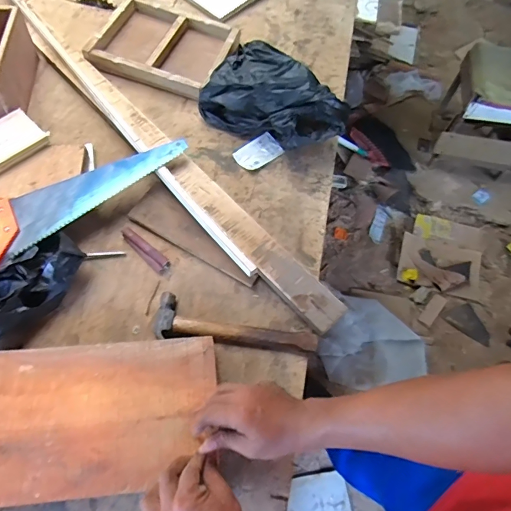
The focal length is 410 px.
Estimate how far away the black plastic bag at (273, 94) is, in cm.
83.2
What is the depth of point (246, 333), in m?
0.639
